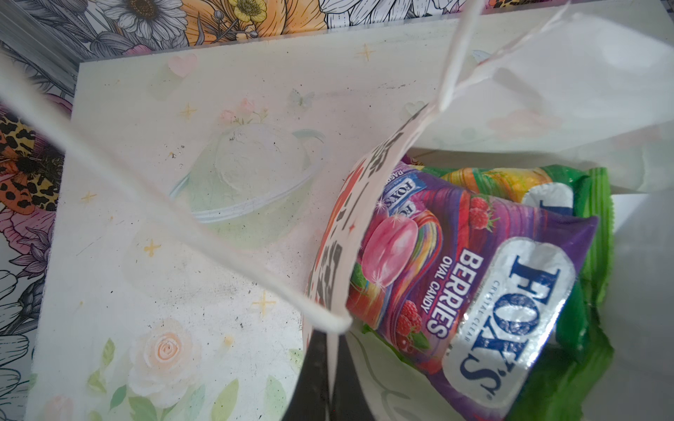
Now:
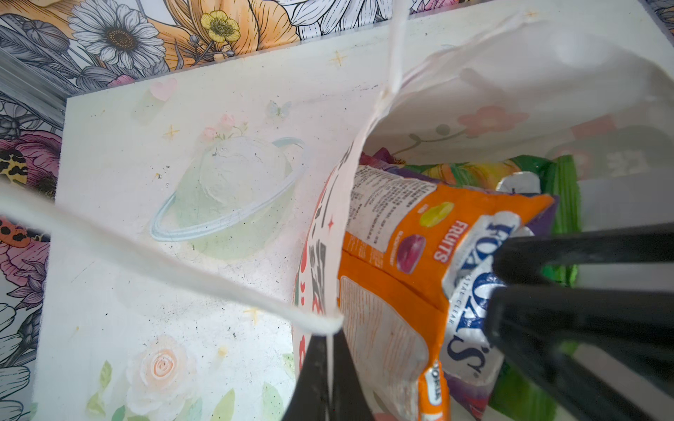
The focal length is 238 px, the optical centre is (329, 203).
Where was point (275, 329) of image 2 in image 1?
[283, 323]
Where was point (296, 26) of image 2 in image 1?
[325, 13]
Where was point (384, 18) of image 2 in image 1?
[416, 15]
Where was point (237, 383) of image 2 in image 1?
[241, 374]
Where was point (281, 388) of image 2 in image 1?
[285, 383]
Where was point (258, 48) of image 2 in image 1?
[283, 32]
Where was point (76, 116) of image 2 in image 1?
[88, 83]
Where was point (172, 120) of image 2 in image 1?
[189, 98]
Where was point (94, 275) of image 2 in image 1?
[100, 251]
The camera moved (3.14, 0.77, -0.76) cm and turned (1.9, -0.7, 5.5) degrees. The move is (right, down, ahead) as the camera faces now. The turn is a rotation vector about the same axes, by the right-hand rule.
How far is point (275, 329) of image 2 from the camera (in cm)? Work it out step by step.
Same point in image 1: (283, 323)
Lens distortion: small, but non-square pixels can throw off triangulation
Estimated depth ≈ 32.8 cm
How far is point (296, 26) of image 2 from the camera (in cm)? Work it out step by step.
Same point in image 1: (325, 13)
Lens distortion: small, but non-square pixels can throw off triangulation
Estimated depth ≈ 46.0 cm
